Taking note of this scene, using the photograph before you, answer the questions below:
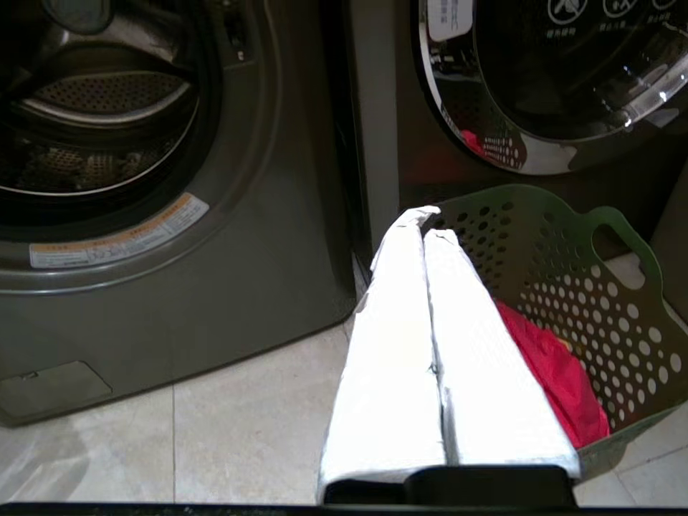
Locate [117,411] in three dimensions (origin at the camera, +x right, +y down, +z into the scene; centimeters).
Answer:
(-40.4, 27.4, 85.9)

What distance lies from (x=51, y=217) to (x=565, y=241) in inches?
28.82

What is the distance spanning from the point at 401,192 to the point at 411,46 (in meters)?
0.224

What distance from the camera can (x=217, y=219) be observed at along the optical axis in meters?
0.680

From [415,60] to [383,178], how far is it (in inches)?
7.29

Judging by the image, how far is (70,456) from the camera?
0.812 meters

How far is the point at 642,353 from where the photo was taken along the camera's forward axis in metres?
0.573

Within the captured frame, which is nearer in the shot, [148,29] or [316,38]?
[316,38]

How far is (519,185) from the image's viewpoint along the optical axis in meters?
0.710

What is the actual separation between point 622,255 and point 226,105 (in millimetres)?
852

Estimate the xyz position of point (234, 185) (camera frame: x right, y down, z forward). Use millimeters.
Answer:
(-150, -101, 658)

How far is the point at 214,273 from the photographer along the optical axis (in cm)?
73.0

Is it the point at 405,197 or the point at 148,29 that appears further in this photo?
the point at 148,29

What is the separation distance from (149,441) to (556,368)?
67.3 cm

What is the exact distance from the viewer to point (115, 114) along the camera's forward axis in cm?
103.0

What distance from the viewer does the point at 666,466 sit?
686 mm

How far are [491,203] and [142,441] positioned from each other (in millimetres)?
707

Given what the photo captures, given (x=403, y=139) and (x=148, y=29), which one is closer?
(x=403, y=139)

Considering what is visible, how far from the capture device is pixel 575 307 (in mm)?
688

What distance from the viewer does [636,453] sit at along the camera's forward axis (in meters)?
0.704

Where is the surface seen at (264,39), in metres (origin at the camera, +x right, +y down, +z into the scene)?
(-0.090, -0.252, 0.545)
